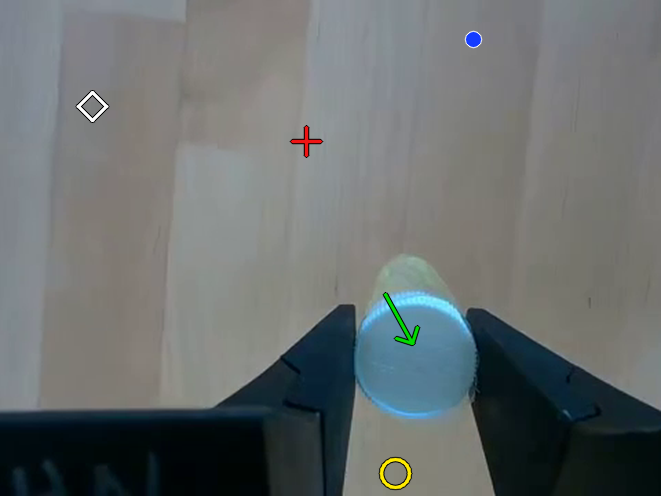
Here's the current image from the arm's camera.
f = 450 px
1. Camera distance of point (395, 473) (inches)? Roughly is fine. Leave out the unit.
7
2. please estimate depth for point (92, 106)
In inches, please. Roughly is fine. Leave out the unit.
7
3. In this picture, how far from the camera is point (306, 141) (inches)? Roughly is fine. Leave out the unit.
7
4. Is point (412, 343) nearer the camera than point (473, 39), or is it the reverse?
point (412, 343)
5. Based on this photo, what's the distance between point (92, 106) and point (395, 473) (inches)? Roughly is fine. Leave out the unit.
8
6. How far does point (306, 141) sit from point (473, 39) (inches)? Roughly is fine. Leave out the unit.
3
